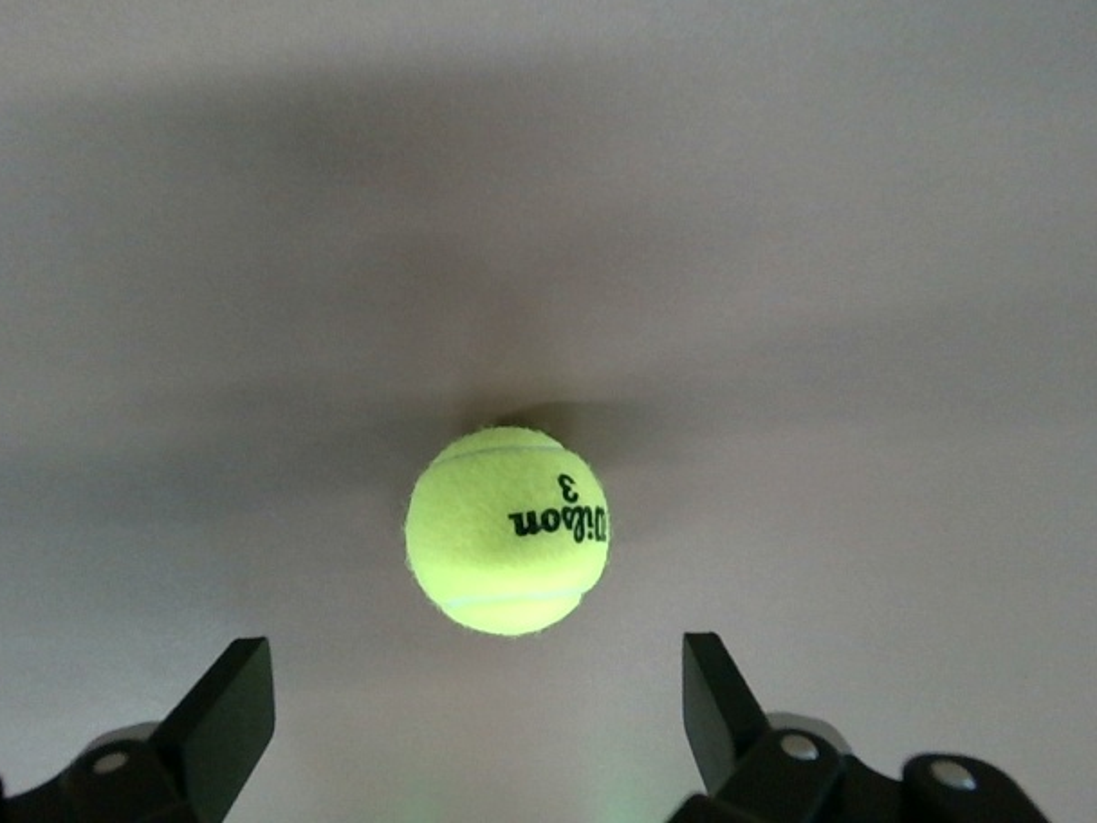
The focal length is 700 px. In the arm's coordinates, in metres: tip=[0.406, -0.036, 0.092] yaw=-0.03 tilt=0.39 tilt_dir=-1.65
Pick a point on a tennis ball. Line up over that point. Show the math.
Tennis ball: at (506, 529)
Where the gripper would land: (486, 538)
Offset right in the image ≈ 0.005 m
Offset up in the image ≈ 0.002 m
Image right, in the arm's axes = (cos(yaw), sin(yaw)) = (cos(-0.03), sin(-0.03)) = (1.000, -0.030)
Image up, in the arm's axes = (-sin(yaw), cos(yaw)) = (0.030, 1.000)
Move = offset right × image right + offset up × image up = 0.005 × (1.000, -0.030) + 0.002 × (0.030, 1.000) = (0.005, 0.002) m
New position = tip + move = (0.406, -0.036) + (0.005, 0.002) = (0.411, -0.034) m
Length of the move = √(0.005² + 0.002²) = 0.005 m
Lined up to begin with (within 0.02 m)? 0.005 < 0.02, so yes
